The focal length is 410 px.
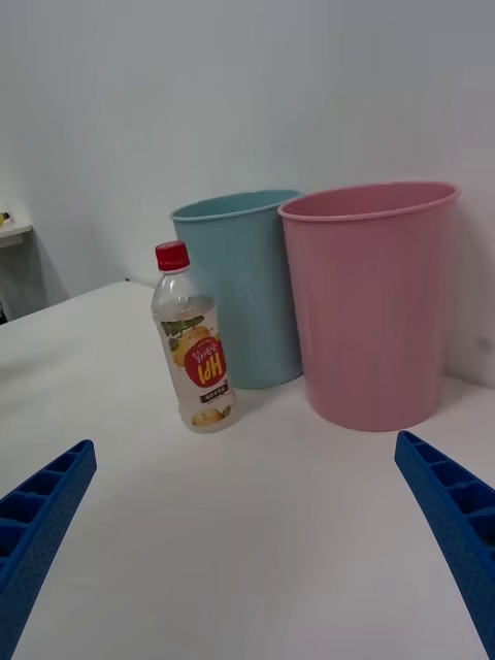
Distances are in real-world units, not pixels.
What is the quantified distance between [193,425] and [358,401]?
0.181 metres

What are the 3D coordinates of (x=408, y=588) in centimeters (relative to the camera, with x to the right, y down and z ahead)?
(11.3, 17.4, 27.3)

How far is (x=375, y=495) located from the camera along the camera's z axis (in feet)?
1.132

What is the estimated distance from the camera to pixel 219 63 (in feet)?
1.816

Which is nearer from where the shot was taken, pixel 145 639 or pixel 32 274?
pixel 145 639

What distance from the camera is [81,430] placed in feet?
1.636

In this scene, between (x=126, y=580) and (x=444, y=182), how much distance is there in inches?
18.14

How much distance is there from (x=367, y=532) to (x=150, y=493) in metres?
0.201

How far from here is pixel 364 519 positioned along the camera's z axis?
1.070ft

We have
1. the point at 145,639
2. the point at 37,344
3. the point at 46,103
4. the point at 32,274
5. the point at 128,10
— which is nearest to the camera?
the point at 145,639

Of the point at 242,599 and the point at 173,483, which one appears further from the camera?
the point at 173,483

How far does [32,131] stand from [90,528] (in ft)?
3.937

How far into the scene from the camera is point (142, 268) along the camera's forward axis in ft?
3.236

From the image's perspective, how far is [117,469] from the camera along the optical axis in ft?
1.401

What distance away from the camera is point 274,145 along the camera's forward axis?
54.1 cm

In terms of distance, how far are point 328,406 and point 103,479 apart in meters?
0.246

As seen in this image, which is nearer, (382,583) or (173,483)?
(382,583)

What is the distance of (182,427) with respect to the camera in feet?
1.552

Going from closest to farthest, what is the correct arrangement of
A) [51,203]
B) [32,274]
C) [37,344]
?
1. [37,344]
2. [51,203]
3. [32,274]

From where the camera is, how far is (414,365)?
380 mm

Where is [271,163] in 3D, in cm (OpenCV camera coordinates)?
(3.9, -23.4, 55.8)

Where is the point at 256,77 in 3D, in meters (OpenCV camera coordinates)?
(0.017, -0.330, 0.518)

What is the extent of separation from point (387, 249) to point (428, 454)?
23.3 centimetres
